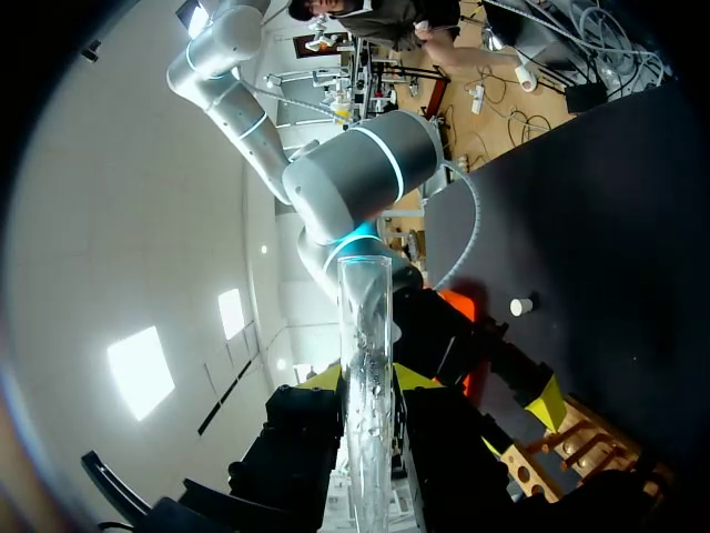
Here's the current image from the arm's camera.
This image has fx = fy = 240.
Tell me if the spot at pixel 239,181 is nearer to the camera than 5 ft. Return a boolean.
false
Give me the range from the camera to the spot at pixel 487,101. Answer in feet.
3.6
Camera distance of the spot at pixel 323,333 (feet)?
16.8
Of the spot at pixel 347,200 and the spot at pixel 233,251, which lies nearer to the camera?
spot at pixel 347,200
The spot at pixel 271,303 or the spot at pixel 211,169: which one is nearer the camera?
spot at pixel 211,169
